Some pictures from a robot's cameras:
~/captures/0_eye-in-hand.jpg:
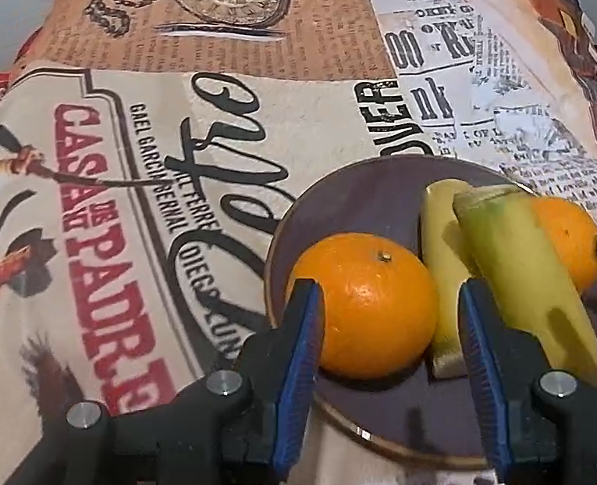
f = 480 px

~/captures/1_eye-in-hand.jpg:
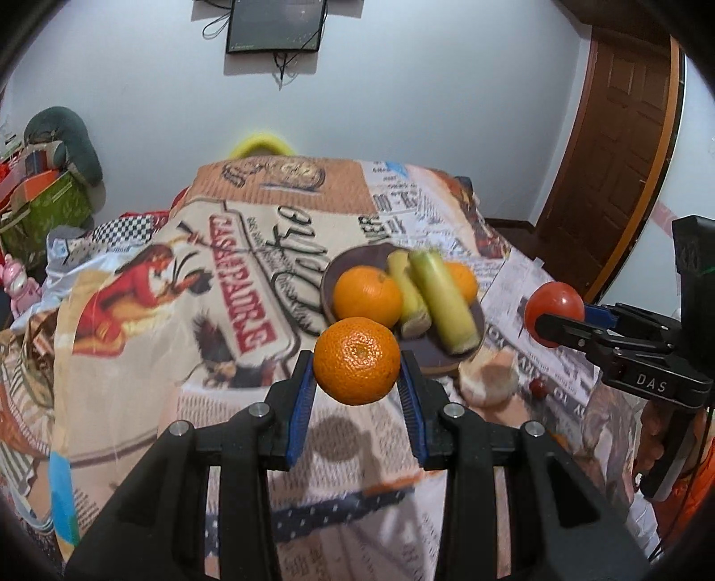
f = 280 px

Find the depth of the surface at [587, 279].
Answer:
148.0 cm
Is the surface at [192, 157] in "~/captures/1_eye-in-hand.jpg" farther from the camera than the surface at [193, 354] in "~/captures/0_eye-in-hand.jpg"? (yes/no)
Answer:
yes
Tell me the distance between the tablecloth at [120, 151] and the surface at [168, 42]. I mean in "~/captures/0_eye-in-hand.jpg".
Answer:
13.0 cm
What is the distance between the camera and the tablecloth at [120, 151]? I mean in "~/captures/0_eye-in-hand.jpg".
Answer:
33.0 cm
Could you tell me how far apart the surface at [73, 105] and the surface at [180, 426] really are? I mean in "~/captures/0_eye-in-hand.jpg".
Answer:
33.1 cm
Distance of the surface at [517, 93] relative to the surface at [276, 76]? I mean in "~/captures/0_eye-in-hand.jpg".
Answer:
21.7 cm
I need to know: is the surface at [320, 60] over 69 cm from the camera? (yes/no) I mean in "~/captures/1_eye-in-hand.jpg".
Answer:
yes
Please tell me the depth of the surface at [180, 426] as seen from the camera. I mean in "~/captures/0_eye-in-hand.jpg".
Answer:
7.5 cm
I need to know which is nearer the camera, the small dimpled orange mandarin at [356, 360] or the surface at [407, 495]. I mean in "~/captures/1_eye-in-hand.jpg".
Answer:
the small dimpled orange mandarin at [356, 360]
